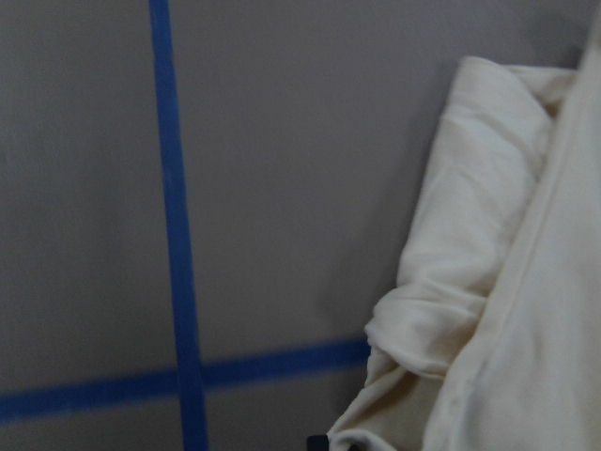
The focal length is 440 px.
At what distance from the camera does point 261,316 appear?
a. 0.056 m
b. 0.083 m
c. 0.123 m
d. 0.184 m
d
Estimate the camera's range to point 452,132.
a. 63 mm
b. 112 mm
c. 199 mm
c
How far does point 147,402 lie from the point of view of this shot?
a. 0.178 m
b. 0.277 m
a
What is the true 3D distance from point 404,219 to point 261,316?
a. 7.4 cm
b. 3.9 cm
a
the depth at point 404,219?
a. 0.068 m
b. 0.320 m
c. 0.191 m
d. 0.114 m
c
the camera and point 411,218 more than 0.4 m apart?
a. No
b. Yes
a
